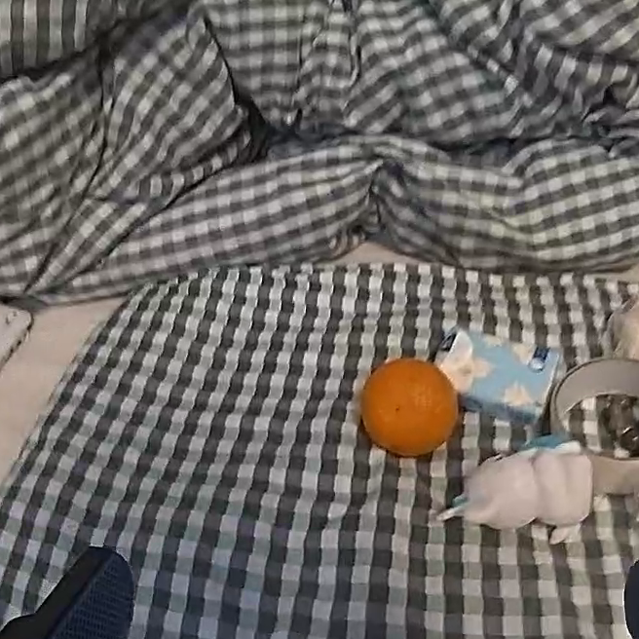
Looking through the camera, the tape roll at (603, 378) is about 36.3cm away.
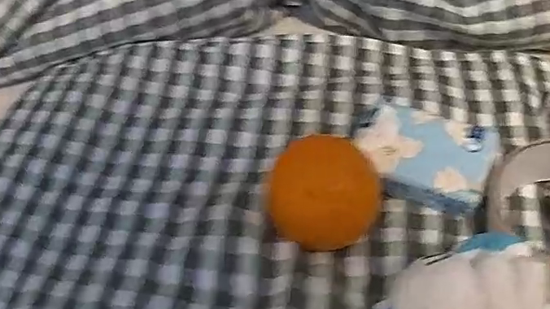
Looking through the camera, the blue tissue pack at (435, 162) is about 26.0cm away.
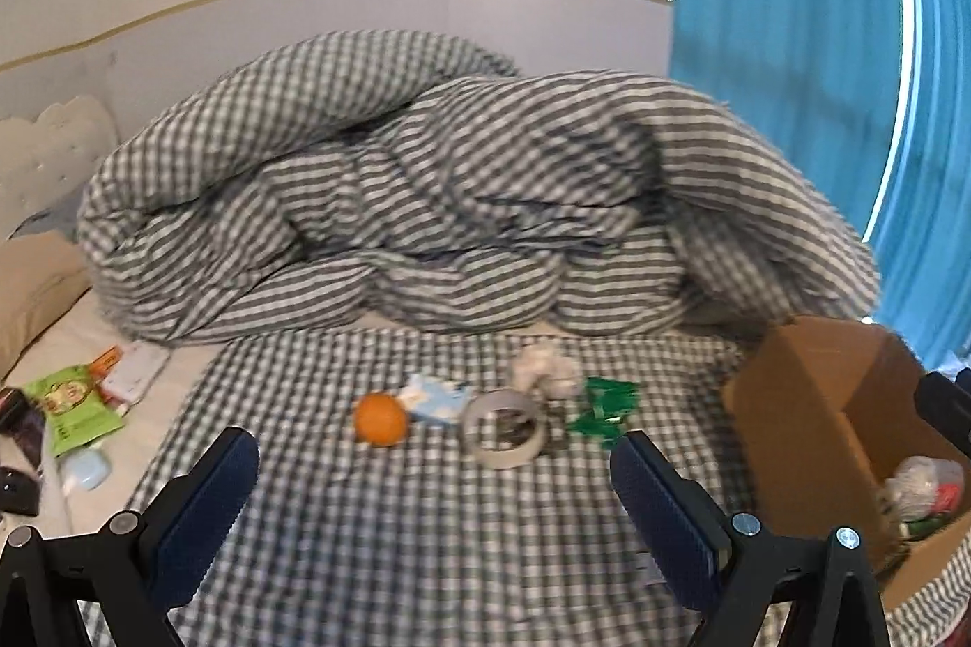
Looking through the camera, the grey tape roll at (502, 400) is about 45.4cm away.
